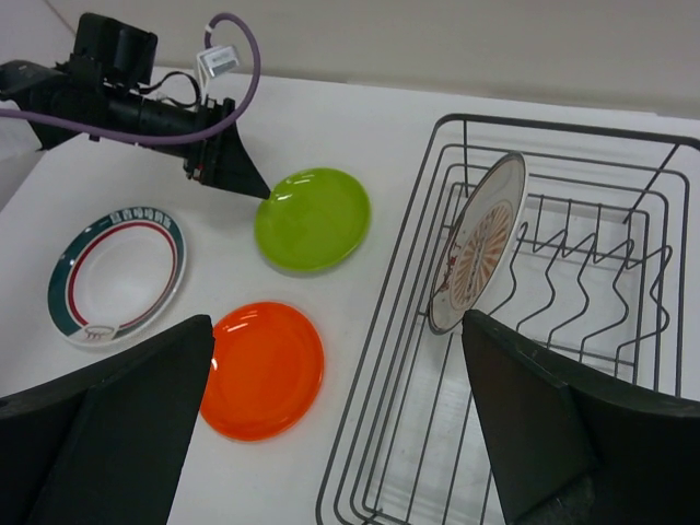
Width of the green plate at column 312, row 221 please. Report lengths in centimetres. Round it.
15 centimetres
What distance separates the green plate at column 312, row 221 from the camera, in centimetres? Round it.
55 centimetres
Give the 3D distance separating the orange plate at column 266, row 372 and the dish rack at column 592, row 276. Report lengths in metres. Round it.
0.37 metres
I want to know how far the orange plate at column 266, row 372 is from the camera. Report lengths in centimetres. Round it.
48 centimetres
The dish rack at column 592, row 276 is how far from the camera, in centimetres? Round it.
46 centimetres
